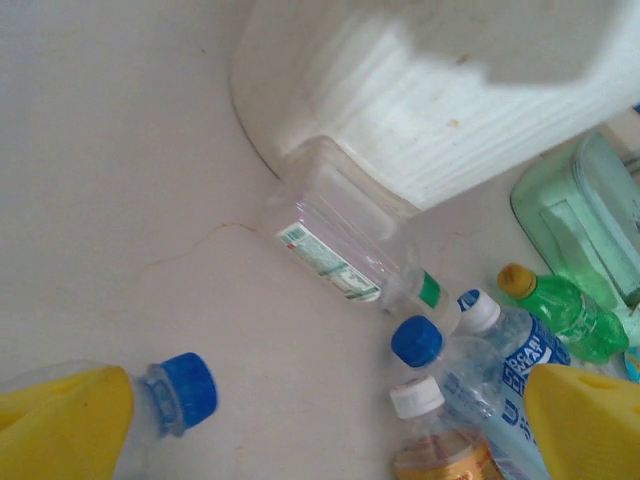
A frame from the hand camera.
Q: Compute the distance along the gripper's forward axis from the finger tips to the blue cap near column 416, row 340. A rough figure will do.
A: Approx. 5 inches.
Q: Tell me the sideways offset of the blue cap near column 416, row 340 relative to the end effector. A rough figure will do.
A: Right 2 inches.
